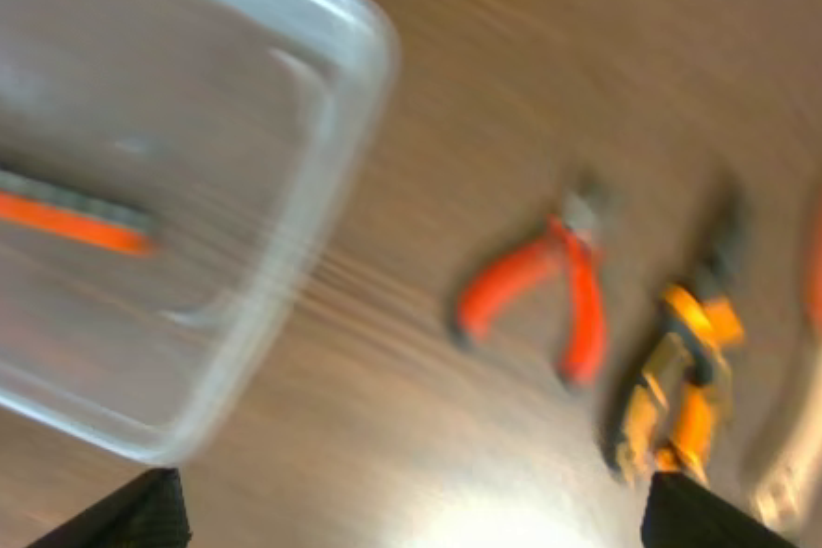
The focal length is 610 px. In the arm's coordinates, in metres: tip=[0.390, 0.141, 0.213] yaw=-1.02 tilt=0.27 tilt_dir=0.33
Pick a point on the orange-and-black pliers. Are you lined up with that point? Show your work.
Orange-and-black pliers: at (558, 251)
Where the gripper would land: (384, 276)
Offset right in the image ≈ 0.091 m
Offset up in the image ≈ 0.013 m
Image right, in the arm's axes = (cos(yaw), sin(yaw)) = (cos(-1.02), sin(-1.02)) = (0.523, -0.852)
Image up, in the arm's axes = (-sin(yaw), cos(yaw)) = (0.852, 0.523)
Move = offset right · image right + offset up · image up = 0.091 · (0.523, -0.852) + 0.013 · (0.852, 0.523) = (0.059, -0.071) m
Target = tip + move = (0.390, 0.141) + (0.059, -0.071) = (0.449, 0.070) m
Distance to move = √(0.059² + (-0.071)²) = 0.092 m
Lined up (within 0.02 m)? 0.092 ≥ 0.02, so no
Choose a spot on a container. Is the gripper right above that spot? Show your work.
Container: at (159, 75)
Where the gripper would land: (384, 276)
Offset right in the image ≈ -0.111 m
Offset up in the image ≈ 0.101 m
Image right, in the arm's axes = (cos(yaw), sin(yaw)) = (cos(-1.02), sin(-1.02)) = (0.523, -0.852)
Image up, in the arm's axes = (-sin(yaw), cos(yaw)) = (0.852, 0.523)
Move = offset right · image right + offset up · image up = -0.111 · (0.523, -0.852) + 0.101 · (0.852, 0.523) = (0.028, 0.147) m
Target = tip + move = (0.390, 0.141) + (0.028, 0.147) = (0.418, 0.288) m
Distance to move = √(0.028² + 0.147²) = 0.150 m
Lined up (within 0.02 m)? 0.150 ≥ 0.02, so no
